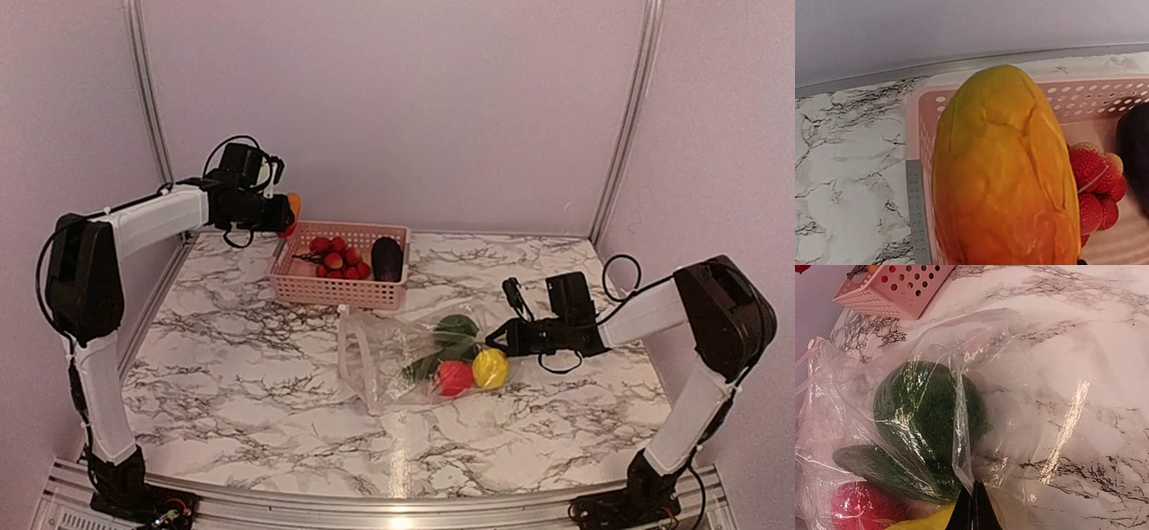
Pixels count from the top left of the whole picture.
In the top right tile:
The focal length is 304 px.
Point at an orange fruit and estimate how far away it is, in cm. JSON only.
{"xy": [1002, 192], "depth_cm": 7.6}
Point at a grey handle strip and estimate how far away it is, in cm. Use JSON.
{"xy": [917, 212], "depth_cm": 20.3}
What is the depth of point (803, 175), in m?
0.27
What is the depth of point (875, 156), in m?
0.30
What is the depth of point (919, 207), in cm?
20.5
